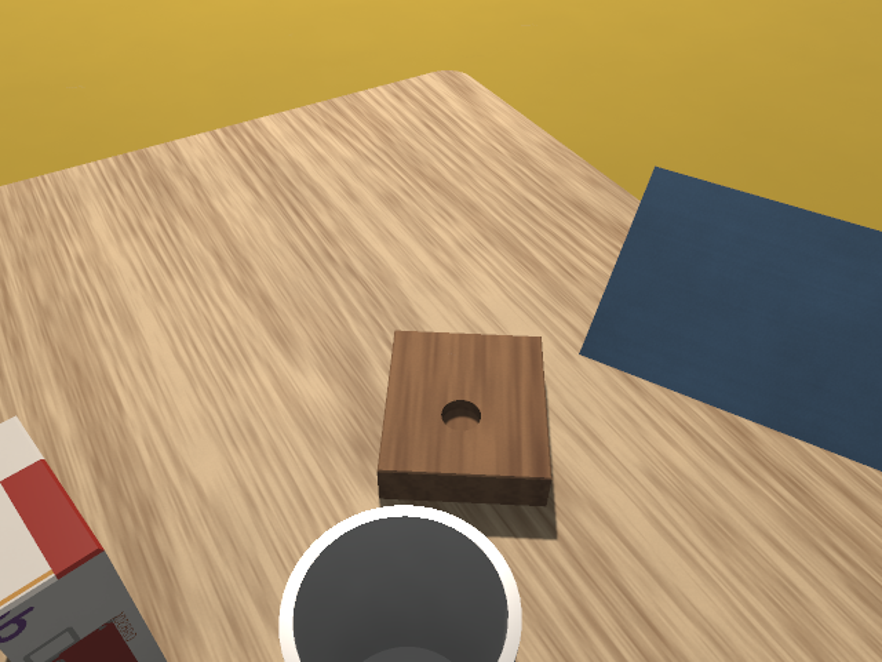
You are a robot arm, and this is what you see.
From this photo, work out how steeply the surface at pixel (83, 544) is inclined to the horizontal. 0°
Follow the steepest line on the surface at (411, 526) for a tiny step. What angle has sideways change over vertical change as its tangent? 1°
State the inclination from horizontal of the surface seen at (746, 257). 41°
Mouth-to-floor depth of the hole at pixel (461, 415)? 0.5 centimetres
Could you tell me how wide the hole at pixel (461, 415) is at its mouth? 1.3 centimetres
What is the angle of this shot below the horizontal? 44°
